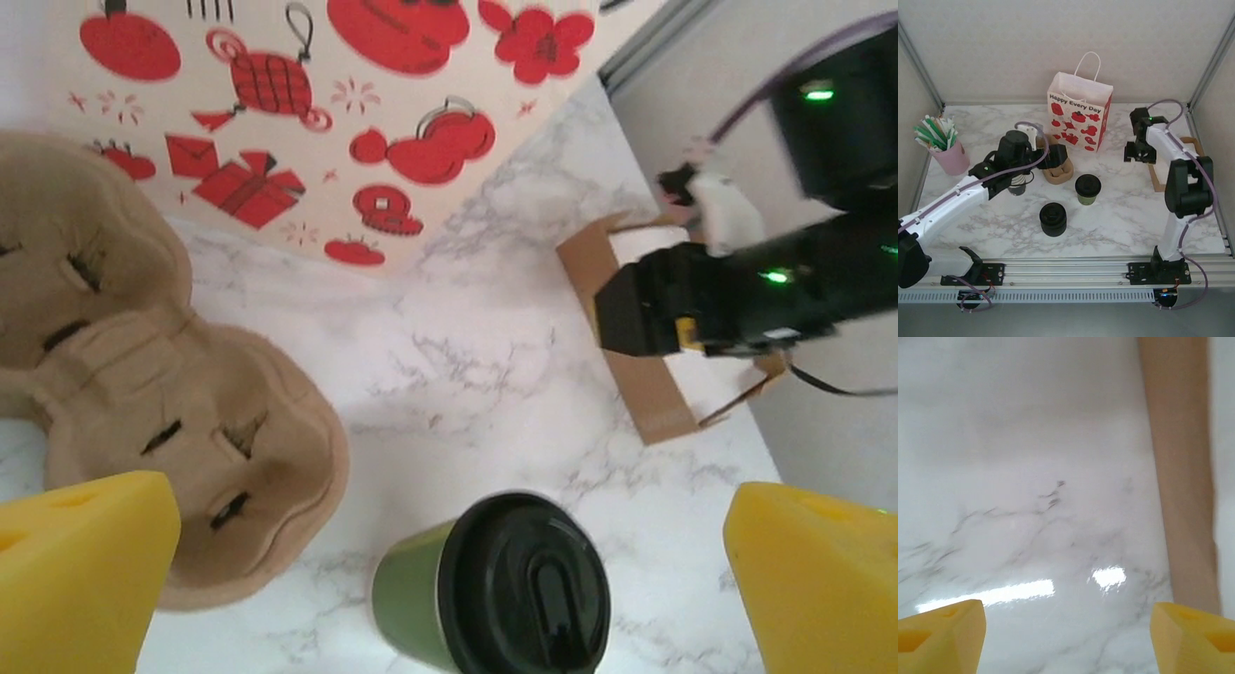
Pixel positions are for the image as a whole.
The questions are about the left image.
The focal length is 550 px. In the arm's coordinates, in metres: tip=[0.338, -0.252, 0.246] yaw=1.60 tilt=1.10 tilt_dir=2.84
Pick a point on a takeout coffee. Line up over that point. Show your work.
Takeout coffee: at (513, 594)
Going straight down, the gripper lands at: (230, 567)
Gap right in the image ≈ 0.103 m
Gap up in the image ≈ -0.007 m
Image right, in the arm's axes = (cos(yaw), sin(yaw)) = (cos(1.60), sin(1.60)) = (-0.029, 1.000)
Image up, in the arm's axes = (-sin(yaw), cos(yaw)) = (-1.000, -0.029)
Move = gap right * image right + gap up * image up = 0.103 * (-0.029, 1.000) + (-0.007) * (-1.000, -0.029) = (0.004, 0.103) m
Target = tip + move = (0.338, -0.252) + (0.004, 0.103) = (0.342, -0.149) m
Length of the move = sqrt(0.004^2 + 0.103^2) = 0.103 m
Already lined up (within 0.02 m)? 0.103 >= 0.02, so no
